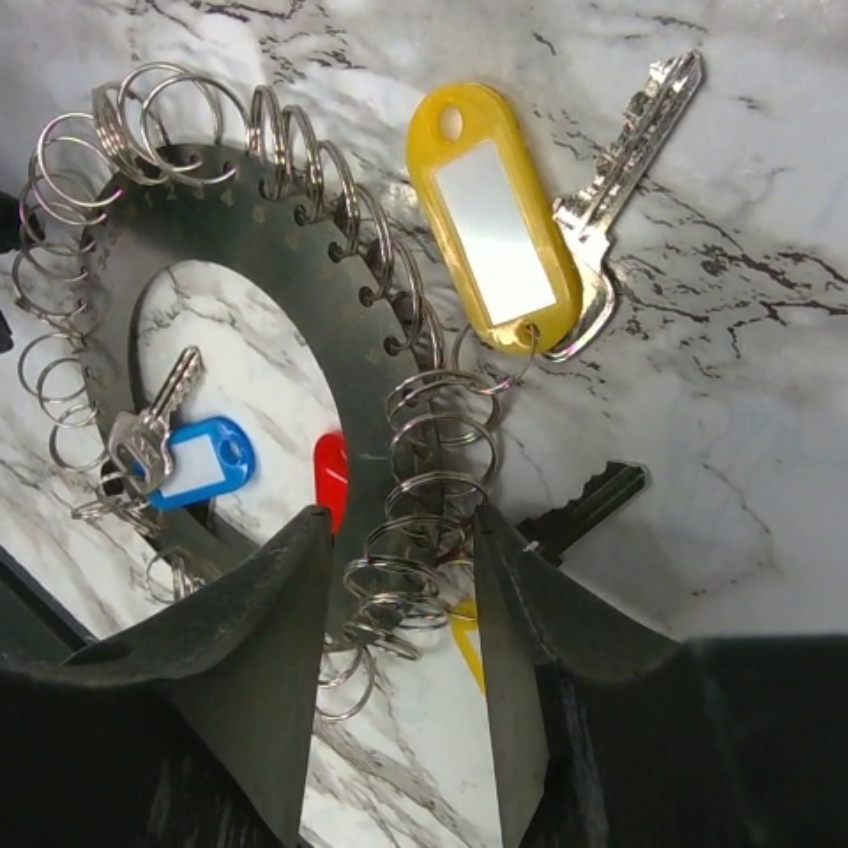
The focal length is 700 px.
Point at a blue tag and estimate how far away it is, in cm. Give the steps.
Pixel: (214, 458)
Opposite edges: (185, 426), (209, 496)
Apparent span = sqrt((209 - 185)**2 + (496 - 426)**2) = 74 px
Actual span ~ 2.2 cm
Distance = focal length * actual span / apparent span = 700 * 2.2 / 74 = 20.8 cm
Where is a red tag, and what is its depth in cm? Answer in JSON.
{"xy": [331, 467], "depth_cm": 17.3}
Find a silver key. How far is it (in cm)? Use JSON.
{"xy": [587, 216], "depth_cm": 11.6}
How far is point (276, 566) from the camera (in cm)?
10.6
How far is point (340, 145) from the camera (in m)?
0.139
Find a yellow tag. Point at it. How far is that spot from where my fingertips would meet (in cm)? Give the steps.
Where the fingertips would meet: pixel (400, 519), depth ~ 14.9 cm
Yellow tag: pixel (507, 257), depth ~ 12.4 cm
Ahead = object depth - fingertip depth = 12.4 - 14.9 = -2.5 cm
Right of the fingertips ~ 2.0 cm
Down from the fingertips ~ -5.0 cm
Distance = sqrt(ahead**2 + right**2 + down**2) = sqrt((-2.5)**2 + 2.0**2 + (-5.0)**2) = 5.9 cm
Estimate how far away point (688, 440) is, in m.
0.122
